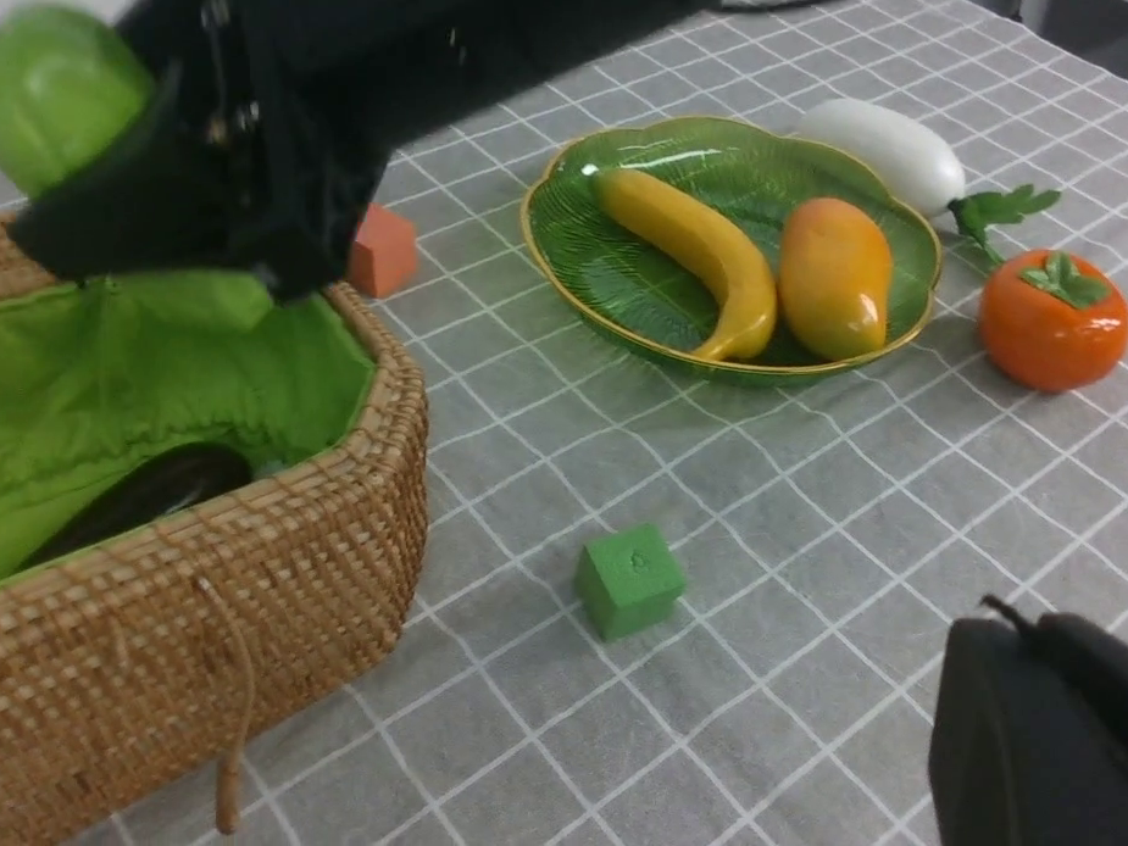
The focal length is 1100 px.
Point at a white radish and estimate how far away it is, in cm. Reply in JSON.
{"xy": [879, 150], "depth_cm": 77.7}
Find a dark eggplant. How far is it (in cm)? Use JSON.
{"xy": [143, 500], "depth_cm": 46.7}
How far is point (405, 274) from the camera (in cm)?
65.9
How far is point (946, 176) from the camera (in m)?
0.768
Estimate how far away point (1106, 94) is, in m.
0.927
